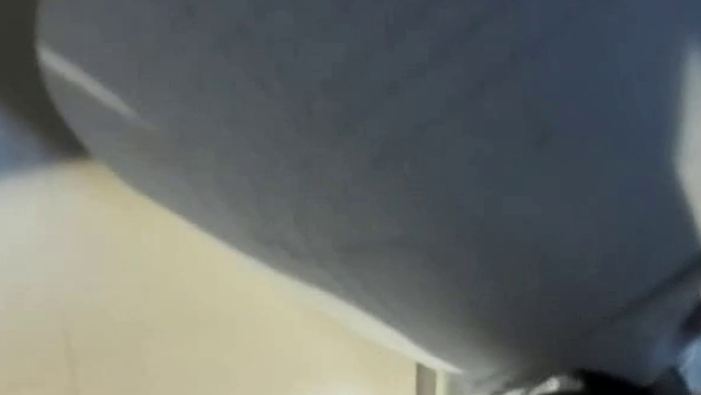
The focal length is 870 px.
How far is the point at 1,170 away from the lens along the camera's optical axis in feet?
0.41

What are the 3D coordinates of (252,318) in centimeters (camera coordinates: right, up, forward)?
(-1.7, -2.2, 15.9)

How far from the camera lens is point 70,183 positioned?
132 mm

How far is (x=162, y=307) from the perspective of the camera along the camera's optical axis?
5.75 inches

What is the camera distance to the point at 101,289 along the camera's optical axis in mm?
139

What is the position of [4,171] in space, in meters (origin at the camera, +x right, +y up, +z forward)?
(-0.046, 0.003, 0.126)

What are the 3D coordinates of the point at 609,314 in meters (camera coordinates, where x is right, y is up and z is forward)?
(0.038, -0.017, 0.123)

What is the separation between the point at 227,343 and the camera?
15.6 centimetres

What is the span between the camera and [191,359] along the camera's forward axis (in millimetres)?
152

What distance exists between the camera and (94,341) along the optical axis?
0.458 feet

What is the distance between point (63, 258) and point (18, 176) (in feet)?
0.05

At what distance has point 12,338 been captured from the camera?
0.13 m

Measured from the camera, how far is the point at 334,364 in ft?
0.57
